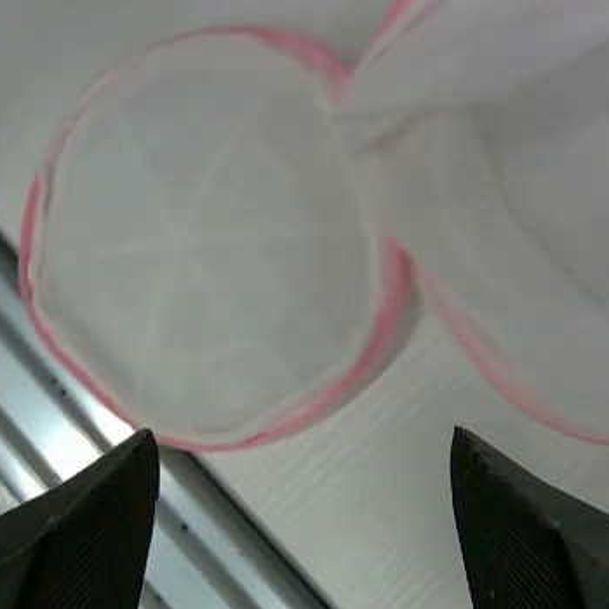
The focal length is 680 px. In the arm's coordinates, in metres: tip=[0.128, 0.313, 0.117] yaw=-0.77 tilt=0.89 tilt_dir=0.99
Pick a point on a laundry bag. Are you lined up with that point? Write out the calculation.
Laundry bag: at (211, 274)
Spot straight below the gripper: (368, 406)
Offset right in the image: about -0.061 m
Offset up in the image: about 0.050 m
Image right, in the arm's axes = (cos(yaw), sin(yaw)) = (cos(-0.77), sin(-0.77)) = (0.718, -0.696)
Image up, in the arm's axes = (-sin(yaw), cos(yaw)) = (0.696, 0.718)
Move = offset right * image right + offset up * image up = -0.061 * (0.718, -0.696) + 0.050 * (0.696, 0.718) = (-0.009, 0.078) m
New position = tip + move = (0.128, 0.313) + (-0.009, 0.078) = (0.119, 0.391) m
Distance to move = sqrt((-0.009)^2 + 0.078^2) = 0.079 m
Lined up (within 0.02 m)? 0.079 >= 0.02, so no
